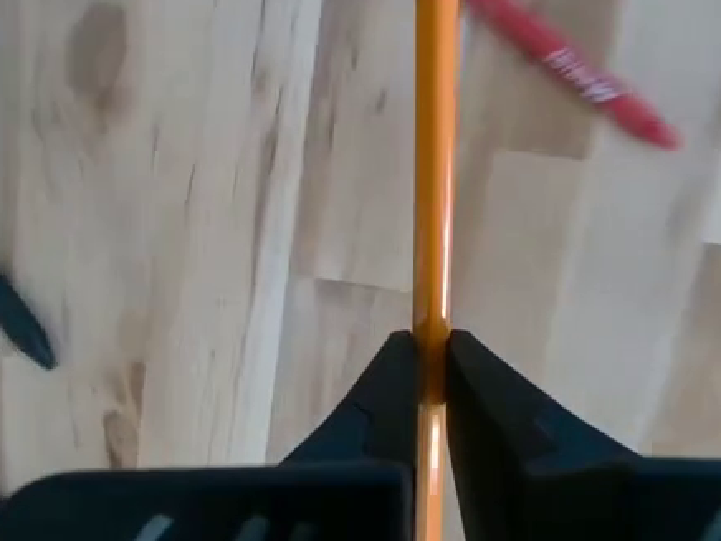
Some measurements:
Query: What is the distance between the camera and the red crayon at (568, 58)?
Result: 0.161 m
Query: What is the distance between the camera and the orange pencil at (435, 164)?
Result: 0.091 m
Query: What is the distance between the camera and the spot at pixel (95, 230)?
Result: 0.178 m
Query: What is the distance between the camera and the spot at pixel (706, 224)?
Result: 0.169 m
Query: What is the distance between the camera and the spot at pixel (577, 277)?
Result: 0.174 m
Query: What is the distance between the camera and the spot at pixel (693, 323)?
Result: 0.176 m
